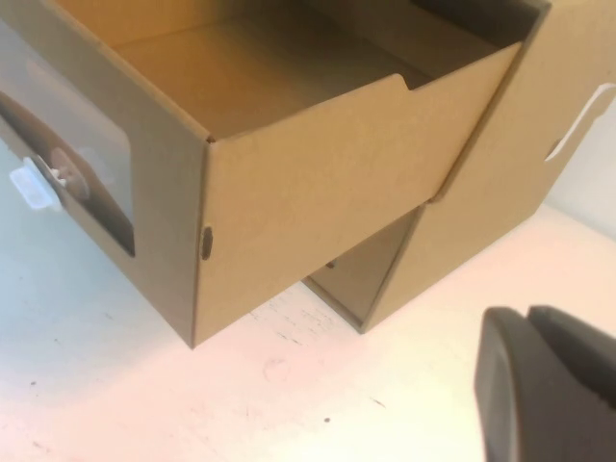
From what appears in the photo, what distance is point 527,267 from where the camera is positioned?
638mm

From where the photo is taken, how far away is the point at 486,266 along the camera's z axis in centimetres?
62.1

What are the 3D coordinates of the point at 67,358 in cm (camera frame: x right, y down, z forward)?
(-16.2, 8.5, 41.0)

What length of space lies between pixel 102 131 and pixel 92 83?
0.029 meters

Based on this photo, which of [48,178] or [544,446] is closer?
[544,446]

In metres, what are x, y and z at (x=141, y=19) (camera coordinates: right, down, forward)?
(-0.128, -0.177, 0.476)

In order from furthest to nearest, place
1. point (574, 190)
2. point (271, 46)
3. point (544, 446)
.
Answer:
point (574, 190) → point (271, 46) → point (544, 446)

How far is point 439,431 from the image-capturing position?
0.439 metres

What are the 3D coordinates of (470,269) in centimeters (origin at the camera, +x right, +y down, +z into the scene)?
(17.7, 3.3, 60.9)

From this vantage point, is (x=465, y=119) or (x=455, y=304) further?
(x=455, y=304)

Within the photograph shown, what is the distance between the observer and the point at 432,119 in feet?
1.039

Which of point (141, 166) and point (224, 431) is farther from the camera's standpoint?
point (224, 431)

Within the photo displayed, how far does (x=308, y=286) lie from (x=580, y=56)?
11.14 inches

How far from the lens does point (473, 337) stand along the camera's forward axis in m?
0.529

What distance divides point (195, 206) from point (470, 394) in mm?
340

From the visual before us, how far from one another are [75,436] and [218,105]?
251mm

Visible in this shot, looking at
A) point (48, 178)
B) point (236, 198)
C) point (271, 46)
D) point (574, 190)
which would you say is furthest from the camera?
point (574, 190)

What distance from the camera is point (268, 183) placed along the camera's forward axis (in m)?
0.239

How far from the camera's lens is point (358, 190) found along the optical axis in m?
0.307

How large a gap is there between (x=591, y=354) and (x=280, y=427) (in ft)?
1.119

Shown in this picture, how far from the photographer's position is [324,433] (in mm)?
413

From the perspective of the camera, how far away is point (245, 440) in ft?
1.293

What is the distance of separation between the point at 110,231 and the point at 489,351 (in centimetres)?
25.1
